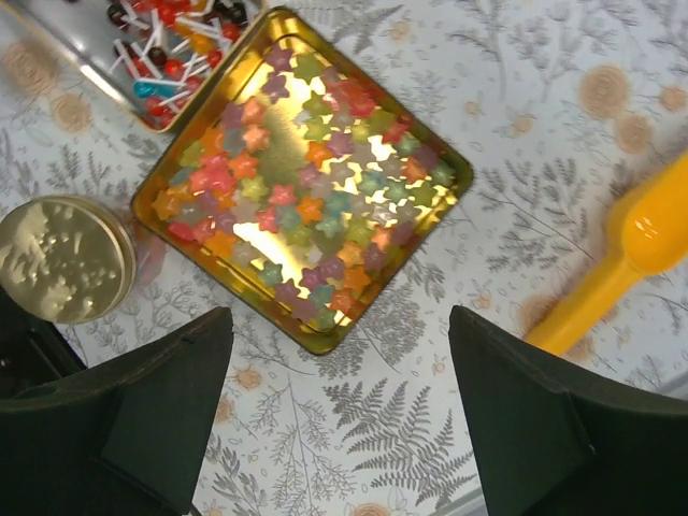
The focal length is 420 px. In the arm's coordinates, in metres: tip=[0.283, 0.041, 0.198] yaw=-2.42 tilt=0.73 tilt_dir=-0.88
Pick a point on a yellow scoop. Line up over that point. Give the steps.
Yellow scoop: pixel (648, 220)
Spot straight below the gripper: (336, 253)
Gap right in the image ≈ 0.239 m
Gap up in the image ≈ 0.027 m
Image right, in the arm's axes = (cos(yaw), sin(yaw)) = (cos(-2.42), sin(-2.42)) = (-0.751, -0.661)
Image up, in the arm's axes = (-sin(yaw), cos(yaw)) = (0.661, -0.751)
Move = gap right × image right + gap up × image up = 0.239 × (-0.751, -0.661) + 0.027 × (0.661, -0.751) = (-0.162, -0.178) m
New position = tip + move = (0.283, 0.041) + (-0.162, -0.178) = (0.121, -0.137) m
Distance to move = √((-0.162)² + (-0.178)²) = 0.241 m
Lined up before moving (within 0.02 m)? 0.241 ≥ 0.02, so no
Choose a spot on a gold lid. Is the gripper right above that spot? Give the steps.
Gold lid: pixel (66, 255)
Spot straight below the gripper: (336, 253)
Gap right in the image ≈ -0.171 m
Gap up in the image ≈ 0.008 m
Image right, in the arm's axes = (cos(yaw), sin(yaw)) = (cos(-2.42), sin(-2.42)) = (-0.751, -0.661)
Image up, in the arm's axes = (-sin(yaw), cos(yaw)) = (0.661, -0.751)
Move = gap right × image right + gap up × image up = -0.171 × (-0.751, -0.661) + 0.008 × (0.661, -0.751) = (0.134, 0.107) m
New position = tip + move = (0.283, 0.041) + (0.134, 0.107) = (0.417, 0.148) m
Distance to move = √(0.134² + 0.107²) = 0.171 m
Lined up (within 0.02 m)? 0.171 ≥ 0.02, so no
